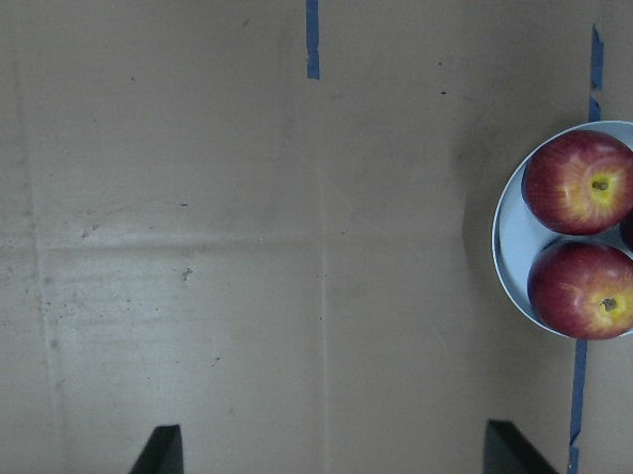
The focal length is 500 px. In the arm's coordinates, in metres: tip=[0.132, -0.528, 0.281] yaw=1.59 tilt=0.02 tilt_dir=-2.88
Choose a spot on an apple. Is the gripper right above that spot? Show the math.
Apple: at (576, 186)
Going straight down, the gripper lands at: (311, 297)
Offset right in the picture ~ 0.188 m
Offset up in the picture ~ 0.087 m
Picture right, in the arm's axes = (cos(yaw), sin(yaw)) = (cos(1.59), sin(1.59)) = (-0.019, 1.000)
Picture up, in the arm's axes = (-sin(yaw), cos(yaw)) = (-1.000, -0.019)
Move = offset right * picture right + offset up * picture up = 0.188 * (-0.019, 1.000) + 0.087 * (-1.000, -0.019) = (-0.091, 0.186) m
New position = tip + move = (0.132, -0.528) + (-0.091, 0.186) = (0.041, -0.342) m
Distance to move = sqrt((-0.091)**2 + 0.186**2) = 0.207 m
Lined up (within 0.02 m)? 0.207 >= 0.02, so no
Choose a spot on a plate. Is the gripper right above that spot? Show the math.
Plate: at (520, 237)
Going straight down, the gripper lands at: (311, 297)
Offset right in the picture ~ 0.176 m
Offset up in the picture ~ 0.049 m
Picture right, in the arm's axes = (cos(yaw), sin(yaw)) = (cos(1.59), sin(1.59)) = (-0.019, 1.000)
Picture up, in the arm's axes = (-sin(yaw), cos(yaw)) = (-1.000, -0.019)
Move = offset right * picture right + offset up * picture up = 0.176 * (-0.019, 1.000) + 0.049 * (-1.000, -0.019) = (-0.052, 0.175) m
New position = tip + move = (0.132, -0.528) + (-0.052, 0.175) = (0.080, -0.353) m
Distance to move = sqrt((-0.052)**2 + 0.175**2) = 0.183 m
Lined up (within 0.02 m)? 0.183 >= 0.02, so no
